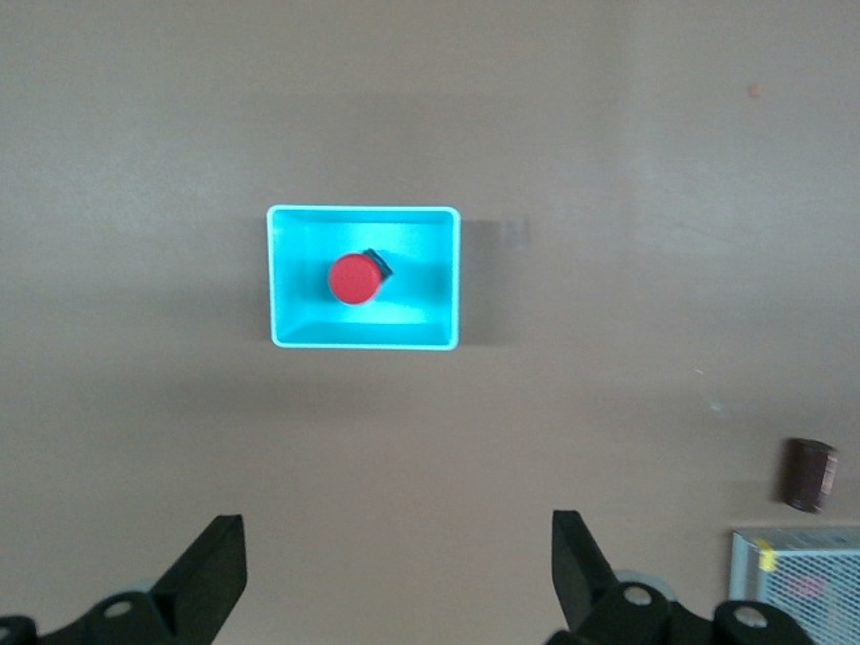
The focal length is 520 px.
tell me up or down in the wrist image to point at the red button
Up
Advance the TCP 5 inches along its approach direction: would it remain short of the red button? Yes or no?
Yes
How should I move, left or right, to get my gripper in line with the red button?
Left
